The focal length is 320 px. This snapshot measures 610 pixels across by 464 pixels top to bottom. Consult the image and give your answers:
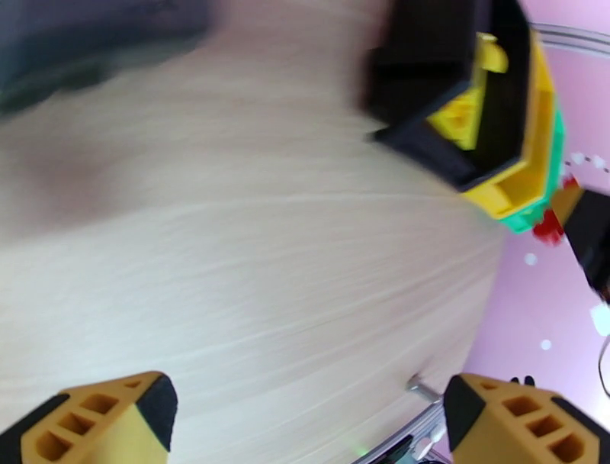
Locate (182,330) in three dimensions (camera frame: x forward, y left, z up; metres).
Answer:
(0.162, 0.068, -0.050)

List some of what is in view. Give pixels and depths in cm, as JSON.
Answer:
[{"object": "organizer box", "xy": [76, 37], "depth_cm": 8.4}]

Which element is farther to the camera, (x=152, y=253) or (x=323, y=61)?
(x=323, y=61)

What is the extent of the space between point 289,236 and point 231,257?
0.037m

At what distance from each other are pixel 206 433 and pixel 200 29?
252mm

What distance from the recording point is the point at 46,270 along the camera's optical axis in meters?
0.107

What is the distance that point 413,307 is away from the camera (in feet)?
1.004

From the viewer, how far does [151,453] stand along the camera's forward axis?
6.5 centimetres

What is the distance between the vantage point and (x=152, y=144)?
12.6 cm

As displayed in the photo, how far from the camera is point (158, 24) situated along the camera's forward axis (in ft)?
0.344

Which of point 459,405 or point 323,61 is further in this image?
point 323,61

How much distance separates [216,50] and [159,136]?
0.049 m

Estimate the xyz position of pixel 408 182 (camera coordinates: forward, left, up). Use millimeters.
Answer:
(241, -80, 45)

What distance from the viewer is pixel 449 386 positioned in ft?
0.298

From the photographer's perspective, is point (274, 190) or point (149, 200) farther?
point (274, 190)

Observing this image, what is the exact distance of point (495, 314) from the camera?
550mm

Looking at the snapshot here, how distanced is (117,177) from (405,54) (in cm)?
16.5

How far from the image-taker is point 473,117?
0.216 meters
